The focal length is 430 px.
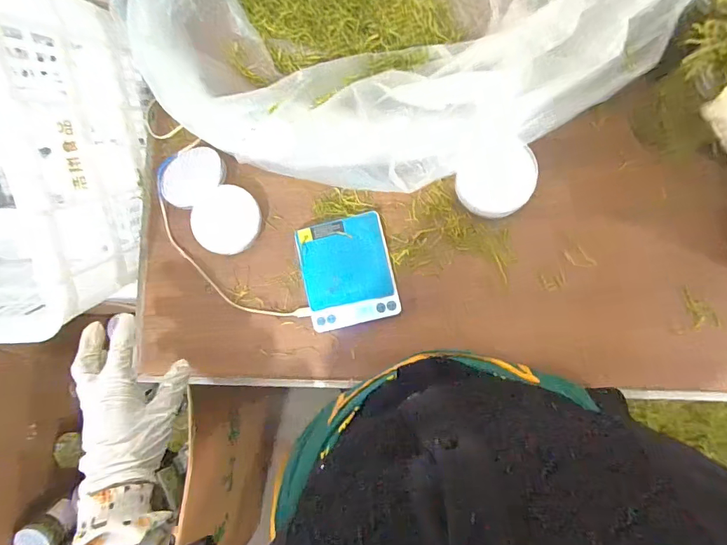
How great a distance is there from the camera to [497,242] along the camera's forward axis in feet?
1.665

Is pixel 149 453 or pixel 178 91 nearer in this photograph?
pixel 149 453

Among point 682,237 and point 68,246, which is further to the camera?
point 682,237

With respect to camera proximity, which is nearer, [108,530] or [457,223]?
[108,530]

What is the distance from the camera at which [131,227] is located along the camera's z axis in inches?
21.27

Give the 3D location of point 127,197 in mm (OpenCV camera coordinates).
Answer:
(-306, -97, 540)

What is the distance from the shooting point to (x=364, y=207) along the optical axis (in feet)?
1.716

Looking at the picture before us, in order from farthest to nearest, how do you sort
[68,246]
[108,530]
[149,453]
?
[68,246] → [149,453] → [108,530]

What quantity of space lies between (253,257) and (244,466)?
690 mm

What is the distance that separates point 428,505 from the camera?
11.31 inches

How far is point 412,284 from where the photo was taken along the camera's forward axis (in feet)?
1.648

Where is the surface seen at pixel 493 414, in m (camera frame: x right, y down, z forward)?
(0.102, 0.112, 0.338)

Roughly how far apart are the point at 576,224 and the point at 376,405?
0.326m

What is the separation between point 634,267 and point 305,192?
39.6cm

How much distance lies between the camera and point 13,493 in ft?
3.194

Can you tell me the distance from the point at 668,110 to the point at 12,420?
1323 mm

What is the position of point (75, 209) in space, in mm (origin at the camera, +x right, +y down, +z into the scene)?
(-311, -68, 449)

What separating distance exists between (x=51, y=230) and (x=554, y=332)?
21.62 inches

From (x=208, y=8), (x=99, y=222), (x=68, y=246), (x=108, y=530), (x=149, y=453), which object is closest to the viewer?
(x=108, y=530)

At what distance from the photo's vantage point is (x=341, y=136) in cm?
48.8

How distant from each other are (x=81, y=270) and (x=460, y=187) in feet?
1.417

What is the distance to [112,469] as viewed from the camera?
341 mm

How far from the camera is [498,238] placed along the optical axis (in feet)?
1.667
